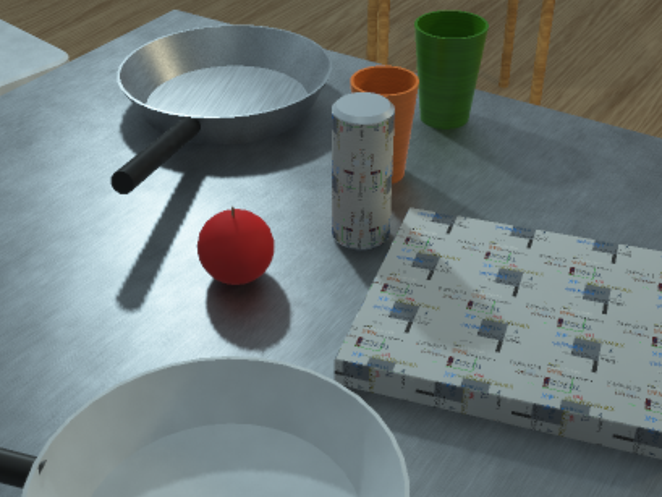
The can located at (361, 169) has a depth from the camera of 816 millimetres.
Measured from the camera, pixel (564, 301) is 767 millimetres away.
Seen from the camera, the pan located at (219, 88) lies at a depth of 1129 millimetres.
